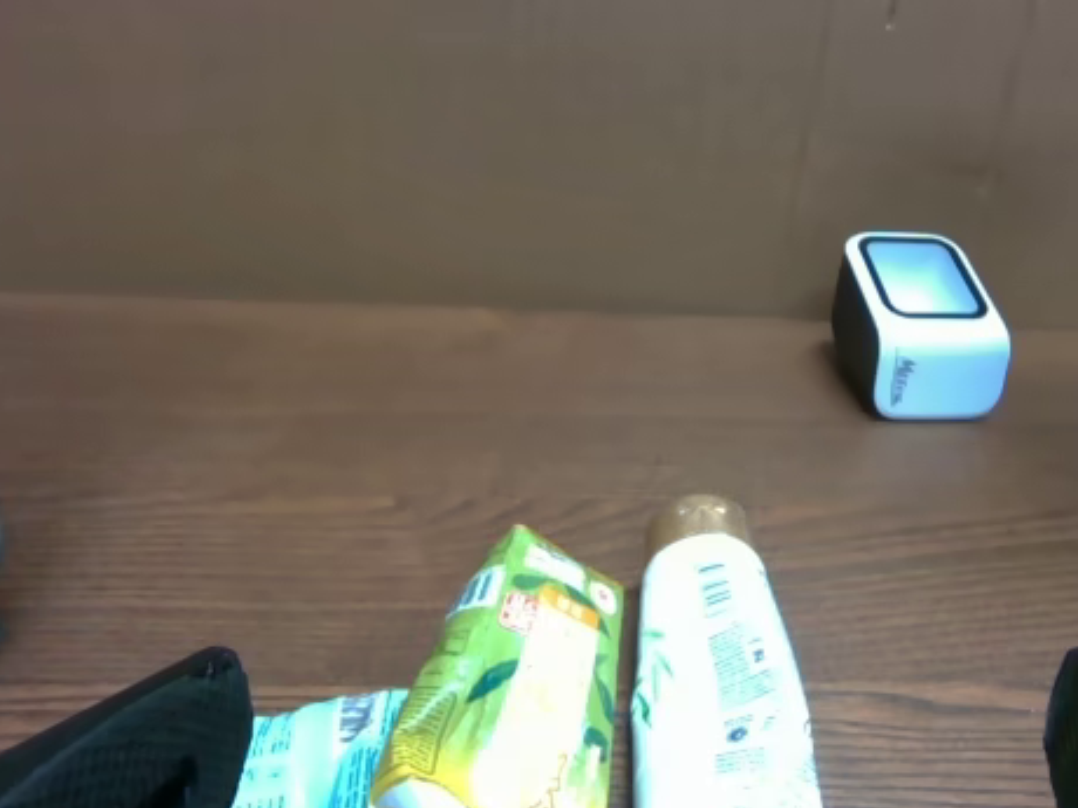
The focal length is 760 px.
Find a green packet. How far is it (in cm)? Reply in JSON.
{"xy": [495, 771], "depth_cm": 22.2}
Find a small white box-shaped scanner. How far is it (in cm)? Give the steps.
Position in the image: (917, 324)
Opposite edges: (833, 325), (1004, 325)
Span in the image = 1004 - 833 = 171 px
Real span ≈ 11.0 cm
Depth = focal length * real span / span in the image = 760 * 11.0 / 171 = 48.9 cm
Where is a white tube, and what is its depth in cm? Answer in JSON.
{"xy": [722, 750], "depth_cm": 23.6}
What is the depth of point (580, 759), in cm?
23.5
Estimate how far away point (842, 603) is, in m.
0.350
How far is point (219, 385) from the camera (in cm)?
48.7
